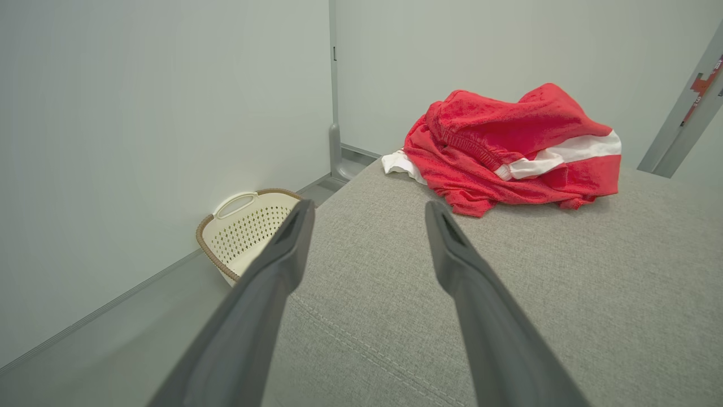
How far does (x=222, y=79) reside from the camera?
53.6 cm

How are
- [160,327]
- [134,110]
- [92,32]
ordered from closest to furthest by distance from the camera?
[92,32], [134,110], [160,327]

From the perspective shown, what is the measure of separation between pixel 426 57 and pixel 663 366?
82.2 centimetres

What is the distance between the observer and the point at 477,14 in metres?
0.70

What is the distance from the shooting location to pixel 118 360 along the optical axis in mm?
482

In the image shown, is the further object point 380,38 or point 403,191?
point 380,38

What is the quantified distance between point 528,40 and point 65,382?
119.6 centimetres

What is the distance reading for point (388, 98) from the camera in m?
0.93

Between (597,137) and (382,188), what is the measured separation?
0.860 feet

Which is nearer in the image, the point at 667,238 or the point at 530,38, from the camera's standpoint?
the point at 667,238

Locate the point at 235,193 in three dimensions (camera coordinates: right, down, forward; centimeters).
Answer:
(-30.0, -0.4, 65.4)

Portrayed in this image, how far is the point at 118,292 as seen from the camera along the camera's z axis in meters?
0.52

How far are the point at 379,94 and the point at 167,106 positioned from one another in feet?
2.12

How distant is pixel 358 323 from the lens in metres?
0.24

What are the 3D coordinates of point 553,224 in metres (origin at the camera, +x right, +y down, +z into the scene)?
(0.214, 0.032, 0.303)

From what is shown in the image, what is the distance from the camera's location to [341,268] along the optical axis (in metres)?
0.27

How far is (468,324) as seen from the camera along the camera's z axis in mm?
70

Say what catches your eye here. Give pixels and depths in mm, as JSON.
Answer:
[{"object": "garment", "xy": [509, 153], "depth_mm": 301}]
